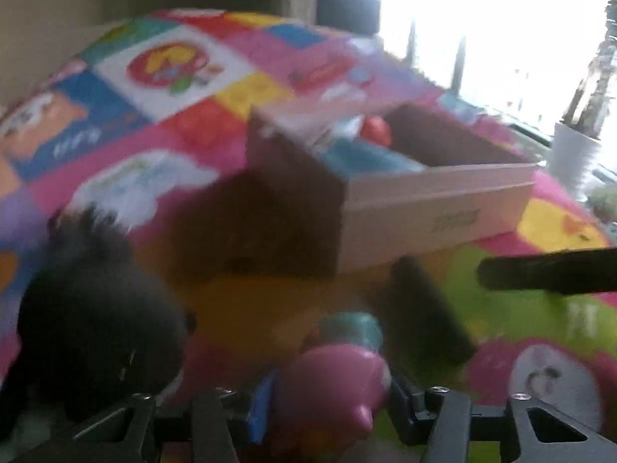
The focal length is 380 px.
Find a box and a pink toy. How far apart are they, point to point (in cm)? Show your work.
Box: at (472, 191), depth ≈ 25.2 cm
Pink toy: at (328, 395), depth ≈ 11.2 cm
Difference in the image plane ≈ 14.6 cm
Depth difference = 25.2 - 11.2 = 14.0 cm
Total distance = sqrt(difference in the image plane^2 + depth difference^2) = sqrt(14.6^2 + 14.0^2) = 20.2 cm
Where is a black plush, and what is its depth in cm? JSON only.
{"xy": [104, 330], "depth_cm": 11.6}
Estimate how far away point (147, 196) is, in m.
0.314
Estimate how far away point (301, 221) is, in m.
0.268
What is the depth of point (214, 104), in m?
0.456
